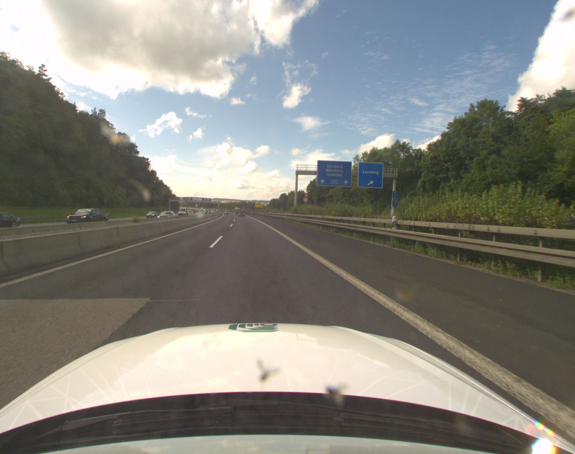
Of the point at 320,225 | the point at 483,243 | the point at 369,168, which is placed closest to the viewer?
the point at 483,243

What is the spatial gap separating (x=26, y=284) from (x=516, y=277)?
11.2m

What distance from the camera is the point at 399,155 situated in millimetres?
57857

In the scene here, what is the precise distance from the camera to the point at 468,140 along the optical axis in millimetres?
38345

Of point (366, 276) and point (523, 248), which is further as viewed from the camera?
point (523, 248)

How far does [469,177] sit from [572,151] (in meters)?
13.0

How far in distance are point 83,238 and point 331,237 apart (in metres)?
12.4

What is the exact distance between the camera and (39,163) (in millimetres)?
57696

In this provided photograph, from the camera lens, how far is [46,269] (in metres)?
7.43

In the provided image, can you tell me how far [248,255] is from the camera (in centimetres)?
1030

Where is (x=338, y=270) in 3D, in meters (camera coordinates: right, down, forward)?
(1.23, 1.07, 7.89)

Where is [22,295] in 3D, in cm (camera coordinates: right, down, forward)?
(-492, 126, 506)

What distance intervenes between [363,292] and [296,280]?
4.93 ft

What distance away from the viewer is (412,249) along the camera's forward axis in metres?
12.7

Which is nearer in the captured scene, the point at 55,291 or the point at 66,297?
the point at 66,297

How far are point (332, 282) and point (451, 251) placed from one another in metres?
6.78

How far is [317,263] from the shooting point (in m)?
8.99

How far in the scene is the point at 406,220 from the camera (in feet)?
44.7

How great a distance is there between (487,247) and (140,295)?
8802 mm

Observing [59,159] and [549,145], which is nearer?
[549,145]

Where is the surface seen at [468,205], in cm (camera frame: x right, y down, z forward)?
(534, -67, 979)

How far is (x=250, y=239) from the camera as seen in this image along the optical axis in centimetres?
1604

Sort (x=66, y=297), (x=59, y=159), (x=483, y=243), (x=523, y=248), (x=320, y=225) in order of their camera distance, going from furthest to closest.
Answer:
(x=59, y=159) > (x=320, y=225) > (x=483, y=243) > (x=523, y=248) > (x=66, y=297)
